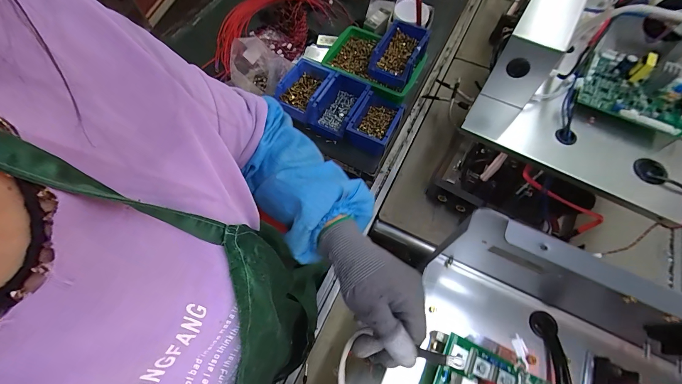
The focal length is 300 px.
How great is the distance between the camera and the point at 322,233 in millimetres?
291

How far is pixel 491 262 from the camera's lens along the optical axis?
13.53 inches

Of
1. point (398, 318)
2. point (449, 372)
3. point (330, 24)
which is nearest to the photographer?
point (398, 318)

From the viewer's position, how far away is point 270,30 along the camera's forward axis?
895 millimetres

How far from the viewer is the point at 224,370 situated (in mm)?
216

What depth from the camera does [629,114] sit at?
443mm

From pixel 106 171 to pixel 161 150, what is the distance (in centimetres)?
3.3

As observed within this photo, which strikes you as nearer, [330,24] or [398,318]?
[398,318]

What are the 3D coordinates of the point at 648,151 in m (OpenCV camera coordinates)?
(0.465, -0.062, 0.447)

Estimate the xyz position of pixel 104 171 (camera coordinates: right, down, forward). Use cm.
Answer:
(-13.1, -1.1, 16.4)

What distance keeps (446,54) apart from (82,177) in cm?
105.8

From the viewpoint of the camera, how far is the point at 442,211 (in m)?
0.718

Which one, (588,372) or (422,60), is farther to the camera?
(422,60)

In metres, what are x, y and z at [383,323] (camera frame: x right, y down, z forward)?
(0.036, 0.110, 0.249)

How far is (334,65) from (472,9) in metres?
0.655

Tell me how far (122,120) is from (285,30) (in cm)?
86.6

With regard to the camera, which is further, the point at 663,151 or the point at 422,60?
the point at 422,60

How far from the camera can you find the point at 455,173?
2.229ft

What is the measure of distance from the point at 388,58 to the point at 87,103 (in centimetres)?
73.0

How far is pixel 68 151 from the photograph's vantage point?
15.0 cm

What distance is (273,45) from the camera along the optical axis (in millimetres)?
866

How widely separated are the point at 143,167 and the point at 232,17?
96.6cm

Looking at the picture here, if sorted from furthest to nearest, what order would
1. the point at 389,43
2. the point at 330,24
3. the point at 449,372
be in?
the point at 330,24, the point at 389,43, the point at 449,372
